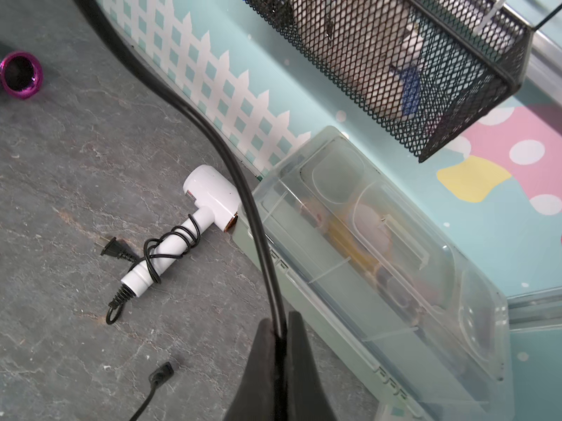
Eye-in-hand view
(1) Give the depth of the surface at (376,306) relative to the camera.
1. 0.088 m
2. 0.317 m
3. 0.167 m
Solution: 2. 0.317 m
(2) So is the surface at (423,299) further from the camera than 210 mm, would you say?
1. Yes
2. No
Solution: 1. Yes
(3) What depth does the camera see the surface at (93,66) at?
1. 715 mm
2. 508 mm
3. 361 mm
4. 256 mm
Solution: 2. 508 mm
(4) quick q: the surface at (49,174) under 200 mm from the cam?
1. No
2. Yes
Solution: 1. No
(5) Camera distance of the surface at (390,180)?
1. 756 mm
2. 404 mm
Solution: 2. 404 mm
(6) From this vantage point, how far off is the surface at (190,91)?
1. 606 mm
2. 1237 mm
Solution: 1. 606 mm
